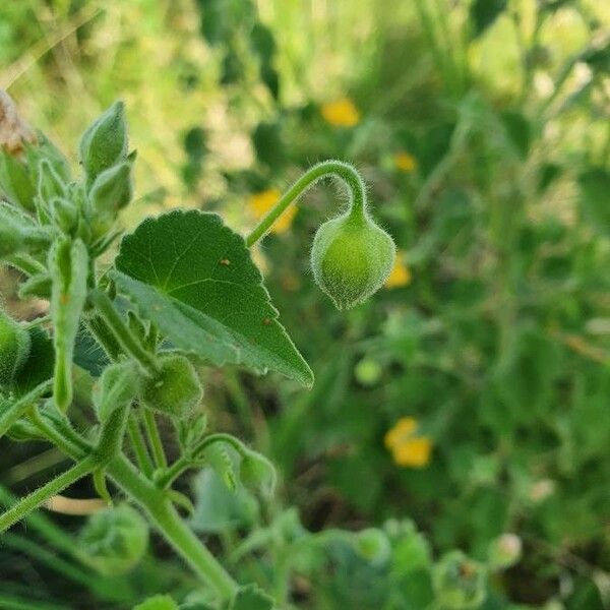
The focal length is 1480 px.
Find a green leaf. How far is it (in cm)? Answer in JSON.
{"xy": [205, 294], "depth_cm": 22.2}
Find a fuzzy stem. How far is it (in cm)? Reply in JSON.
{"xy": [160, 515], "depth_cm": 25.1}
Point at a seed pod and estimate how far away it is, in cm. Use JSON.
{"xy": [351, 258], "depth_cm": 23.2}
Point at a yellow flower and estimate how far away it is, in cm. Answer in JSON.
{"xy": [408, 443], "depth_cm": 47.9}
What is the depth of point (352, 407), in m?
0.487
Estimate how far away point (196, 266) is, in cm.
22.1
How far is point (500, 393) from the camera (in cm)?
43.7
